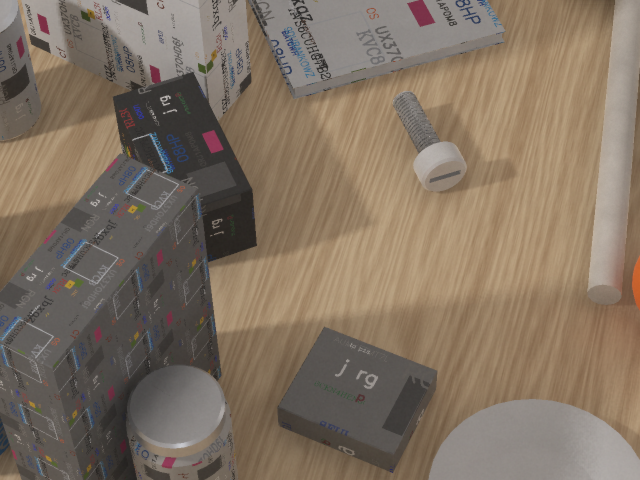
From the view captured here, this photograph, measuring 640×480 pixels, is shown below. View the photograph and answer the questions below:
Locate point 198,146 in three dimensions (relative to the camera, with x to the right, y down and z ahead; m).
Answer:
(-0.091, -0.070, 1.201)

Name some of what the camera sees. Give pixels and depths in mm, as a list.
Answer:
- bolt [433, 154]: 1235 mm

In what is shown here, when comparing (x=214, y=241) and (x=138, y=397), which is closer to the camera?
(x=138, y=397)

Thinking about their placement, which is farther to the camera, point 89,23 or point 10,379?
point 89,23

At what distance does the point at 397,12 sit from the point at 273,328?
1.080 feet

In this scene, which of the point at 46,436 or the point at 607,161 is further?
the point at 607,161

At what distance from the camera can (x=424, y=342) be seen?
1.174 metres

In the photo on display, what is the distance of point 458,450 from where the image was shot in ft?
3.624

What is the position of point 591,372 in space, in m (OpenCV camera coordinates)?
(0.195, 0.095, 1.156)

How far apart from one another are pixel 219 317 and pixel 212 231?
0.064 m

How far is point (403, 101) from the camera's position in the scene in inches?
50.54

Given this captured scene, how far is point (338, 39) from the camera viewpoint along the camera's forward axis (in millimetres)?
1344

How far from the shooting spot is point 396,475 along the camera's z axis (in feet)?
3.635

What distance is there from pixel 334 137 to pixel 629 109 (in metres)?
0.236

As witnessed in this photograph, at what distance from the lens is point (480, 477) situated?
110.1 centimetres

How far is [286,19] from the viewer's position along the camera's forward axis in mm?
1360

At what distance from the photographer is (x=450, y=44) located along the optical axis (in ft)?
4.392

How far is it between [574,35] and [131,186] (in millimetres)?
516
